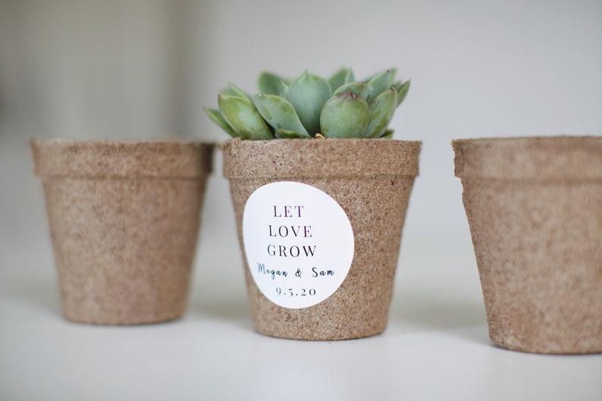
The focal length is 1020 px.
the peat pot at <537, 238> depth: 29.1 cm
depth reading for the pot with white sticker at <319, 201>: 31.1 cm
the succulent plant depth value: 31.7 cm
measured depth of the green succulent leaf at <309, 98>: 31.6 cm
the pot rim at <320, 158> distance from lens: 30.8 cm
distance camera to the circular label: 31.4 cm
